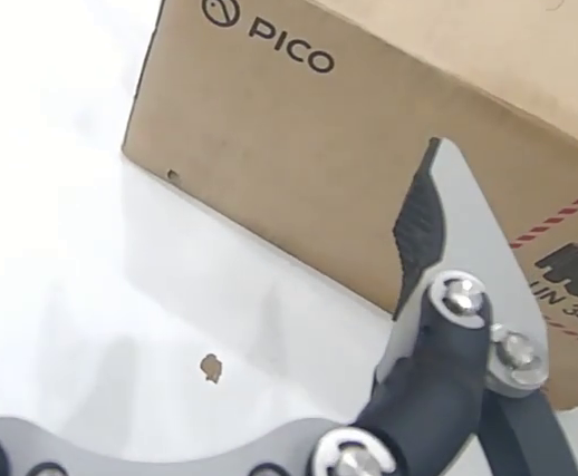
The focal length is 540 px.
Q1. Which one is less deep in the scene, the surface at (404, 16) or the surface at (77, 470)?
A1. the surface at (77, 470)

Q2. Does the surface at (459, 130) lie farther from the camera than the surface at (69, 324)?
A2. no

Q3. The surface at (228, 219) is how far from the camera? Give it in inches.
A3. 13.3 in

Q4. How far away does the surface at (73, 241) sit from the point where this was shot? Give it in inches.
A4. 11.4 in

